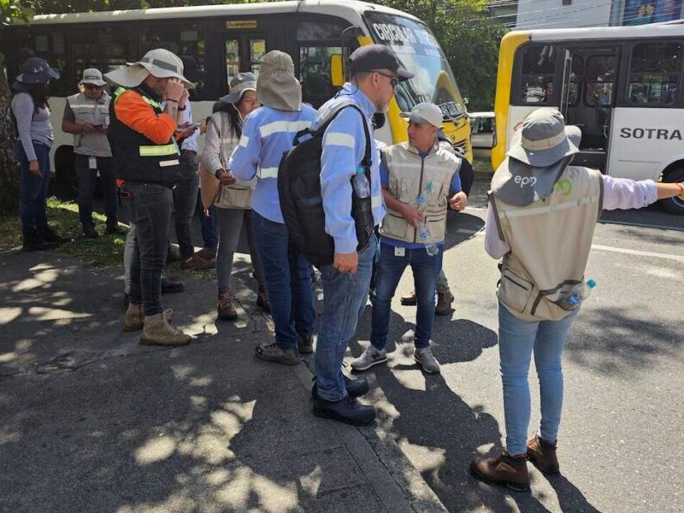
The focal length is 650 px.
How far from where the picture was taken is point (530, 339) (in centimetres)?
296

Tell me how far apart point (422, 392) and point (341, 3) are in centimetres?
617

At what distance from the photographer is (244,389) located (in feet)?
12.8

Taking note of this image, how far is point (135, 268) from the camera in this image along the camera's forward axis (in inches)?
185

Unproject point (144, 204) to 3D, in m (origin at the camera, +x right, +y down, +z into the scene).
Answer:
(-1.28, -0.33, 4.28)

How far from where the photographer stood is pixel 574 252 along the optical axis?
9.28 ft

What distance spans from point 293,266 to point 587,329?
8.14 feet

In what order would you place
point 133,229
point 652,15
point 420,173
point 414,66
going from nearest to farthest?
point 420,173 < point 133,229 < point 414,66 < point 652,15

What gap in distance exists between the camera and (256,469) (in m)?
3.06

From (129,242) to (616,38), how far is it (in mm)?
8681

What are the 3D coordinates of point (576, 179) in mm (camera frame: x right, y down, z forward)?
(1004, -327, 2735)

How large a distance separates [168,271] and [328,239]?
366 centimetres

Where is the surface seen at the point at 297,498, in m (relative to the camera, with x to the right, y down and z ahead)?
(-0.19, 1.05, 2.84)

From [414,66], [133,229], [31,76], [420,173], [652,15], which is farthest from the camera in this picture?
[652,15]

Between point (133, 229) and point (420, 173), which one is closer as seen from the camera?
point (420, 173)

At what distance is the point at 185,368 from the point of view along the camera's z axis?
13.6ft

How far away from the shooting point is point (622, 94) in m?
10.2

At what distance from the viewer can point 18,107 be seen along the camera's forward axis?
6647 mm

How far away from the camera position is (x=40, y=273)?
20.4ft

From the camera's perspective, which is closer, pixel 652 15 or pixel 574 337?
pixel 574 337

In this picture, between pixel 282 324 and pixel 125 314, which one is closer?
pixel 282 324

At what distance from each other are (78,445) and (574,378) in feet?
9.81

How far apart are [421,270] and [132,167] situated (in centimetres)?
195
